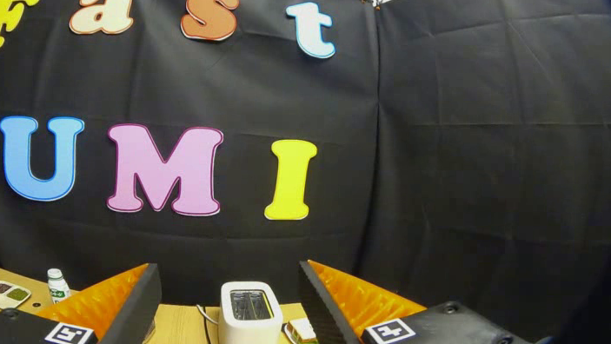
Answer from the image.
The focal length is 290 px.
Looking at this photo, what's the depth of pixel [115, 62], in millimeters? 707 millimeters
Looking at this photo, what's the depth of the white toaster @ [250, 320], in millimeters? 481 millimeters
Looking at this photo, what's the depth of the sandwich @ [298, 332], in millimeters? 586 millimeters
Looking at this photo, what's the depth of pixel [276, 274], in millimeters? 979 millimeters
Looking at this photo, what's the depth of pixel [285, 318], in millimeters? 726 millimeters
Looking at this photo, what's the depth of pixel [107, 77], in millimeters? 700 millimeters
